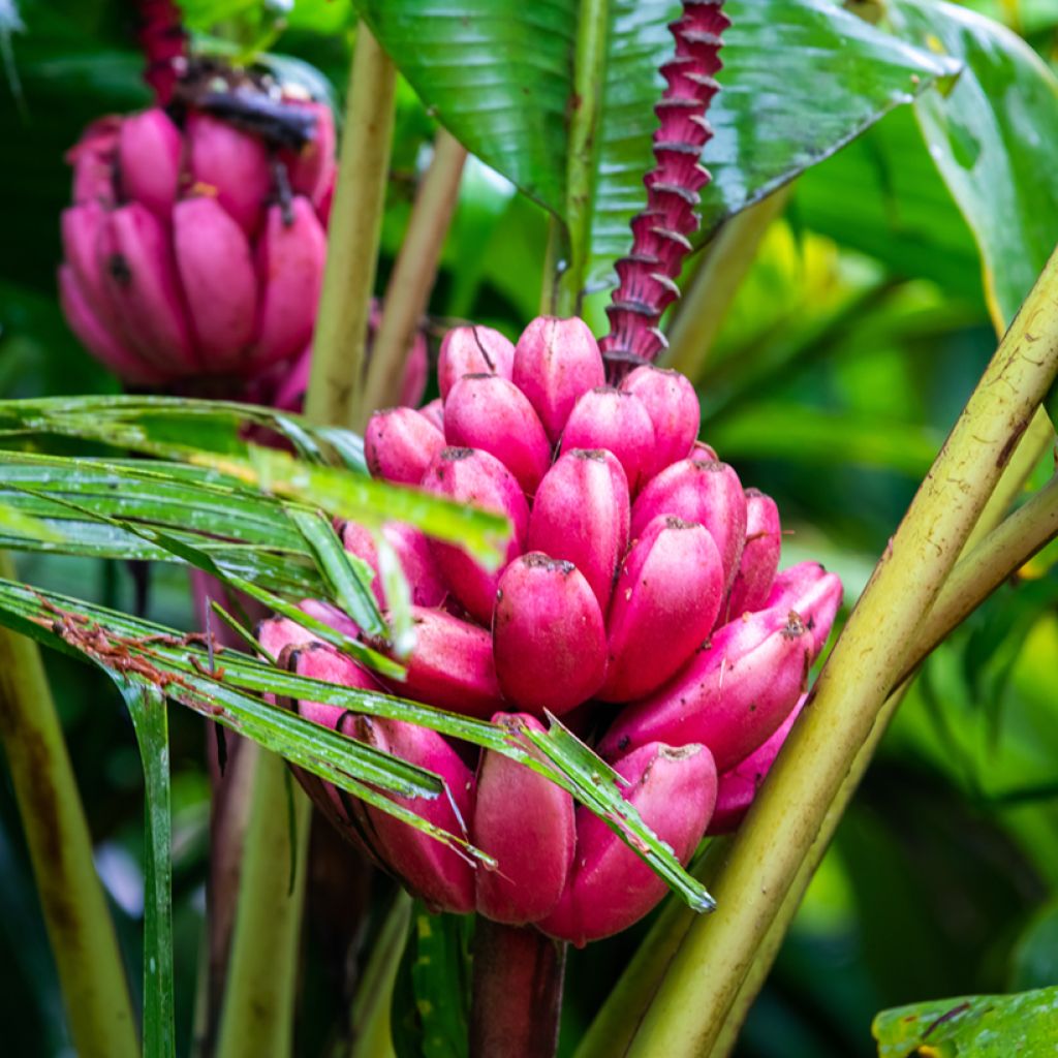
[INFO] width across the plant stalk seen at (353, 240): 0.9 in
[INFO] required jaw opening for the yellow stem seen at (413, 273): 0.8 in
[INFO] sensor-to-unripe pink banana seen at (522, 836) distance: 25.8 in
[INFO] the pink banana bunch seen at (574, 626) width estimate: 8.4 in
[INFO] the unripe pink banana seen at (522, 836) physical width: 1.4 in
[INFO] spatial distance the plant stalk seen at (353, 240) to the pink banana bunch seen at (574, 626): 12.4 in
